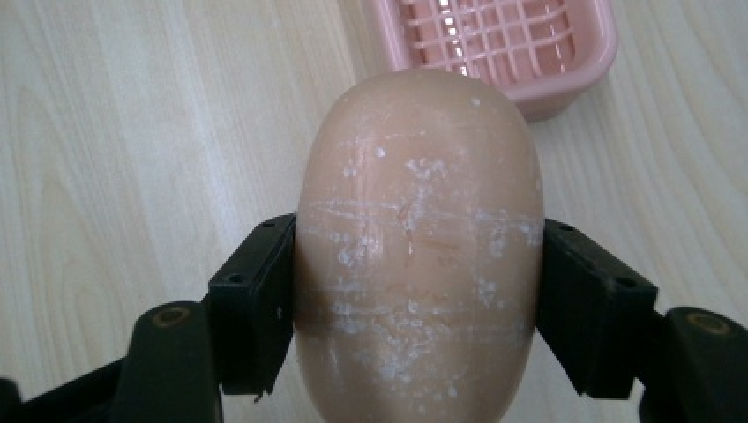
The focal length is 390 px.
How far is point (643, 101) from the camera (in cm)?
17.2
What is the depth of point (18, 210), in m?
0.17
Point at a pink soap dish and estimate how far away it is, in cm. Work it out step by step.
Position in the image: (537, 46)
Edges: (388, 59), (611, 59)
Size in the image = 611 - 388 = 223 px
Physical size: about 8.0 cm
Distance = focal length * physical size / size in the image = 390 * 8.0 / 223 = 14.0 cm
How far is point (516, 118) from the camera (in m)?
0.08
